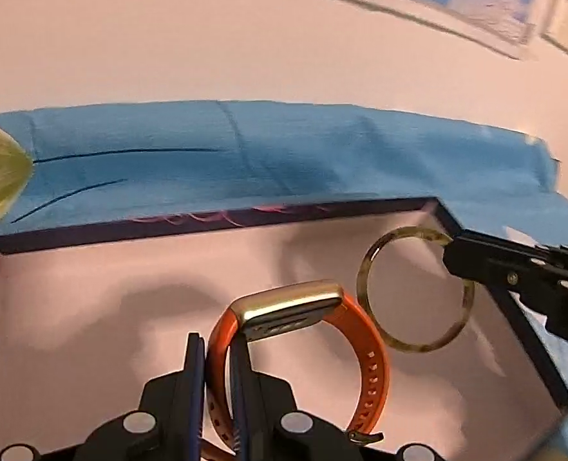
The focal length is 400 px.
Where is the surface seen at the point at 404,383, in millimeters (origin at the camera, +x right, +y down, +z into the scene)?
(68, 81, 197)

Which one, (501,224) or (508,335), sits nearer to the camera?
(508,335)

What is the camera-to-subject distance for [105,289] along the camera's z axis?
0.186 metres

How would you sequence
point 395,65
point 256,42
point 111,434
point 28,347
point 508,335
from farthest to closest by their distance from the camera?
1. point 395,65
2. point 256,42
3. point 508,335
4. point 28,347
5. point 111,434

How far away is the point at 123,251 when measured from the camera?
7.69 inches

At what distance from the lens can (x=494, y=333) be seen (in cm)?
23.7

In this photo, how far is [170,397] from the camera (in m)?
0.081

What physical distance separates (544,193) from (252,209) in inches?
17.63

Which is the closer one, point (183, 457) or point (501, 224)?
point (183, 457)

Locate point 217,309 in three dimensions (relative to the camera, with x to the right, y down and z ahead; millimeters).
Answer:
(-34, 40, 198)

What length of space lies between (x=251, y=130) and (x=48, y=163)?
14.5cm

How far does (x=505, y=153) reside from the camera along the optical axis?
44.4 centimetres

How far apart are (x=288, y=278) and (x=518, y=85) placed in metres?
0.400

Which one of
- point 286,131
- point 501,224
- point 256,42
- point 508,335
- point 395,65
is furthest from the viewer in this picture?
point 501,224

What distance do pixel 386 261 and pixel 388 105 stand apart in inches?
6.40

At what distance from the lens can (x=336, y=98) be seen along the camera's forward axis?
0.321m

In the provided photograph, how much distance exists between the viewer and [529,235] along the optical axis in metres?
0.354

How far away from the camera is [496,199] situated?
1.261 ft

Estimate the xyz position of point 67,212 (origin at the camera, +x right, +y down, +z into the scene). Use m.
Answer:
(-0.147, -0.014, 0.244)

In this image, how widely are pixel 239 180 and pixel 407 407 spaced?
0.640 ft

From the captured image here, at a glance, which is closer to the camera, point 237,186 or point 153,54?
point 153,54

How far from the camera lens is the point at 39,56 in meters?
0.199
